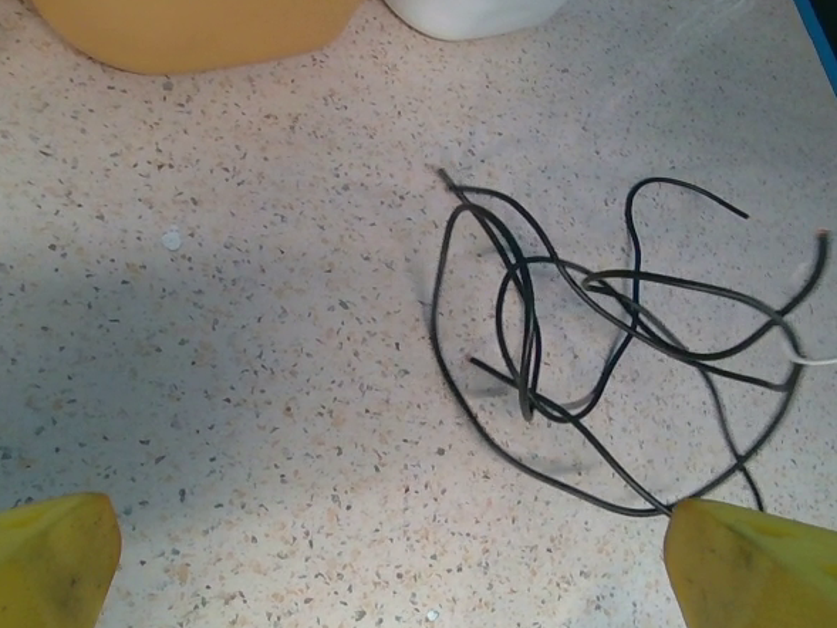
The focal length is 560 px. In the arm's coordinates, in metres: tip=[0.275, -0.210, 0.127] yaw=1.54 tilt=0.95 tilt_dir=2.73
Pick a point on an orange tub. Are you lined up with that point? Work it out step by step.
Orange tub: pixel (137, 27)
Going straight down, the gripper lands at: (234, 534)
Gap right in the picture ≈ -0.062 m
Gap up in the picture ≈ 0.165 m
Picture right, in the arm's axes = (cos(yaw), sin(yaw)) = (cos(1.54), sin(1.54)) = (0.031, 1.000)
Picture up, in the arm's axes = (-sin(yaw), cos(yaw)) = (-1.000, 0.031)
Move = gap right * picture right + gap up * picture up = -0.062 * (0.031, 1.000) + 0.165 * (-1.000, 0.031) = (-0.167, -0.057) m
Target = tip + move = (0.275, -0.210) + (-0.167, -0.057) = (0.108, -0.267) m
Length of the move = sqrt((-0.167)^2 + (-0.057)^2) = 0.176 m
Lined up (within 0.02 m)? 0.176 >= 0.02, so no
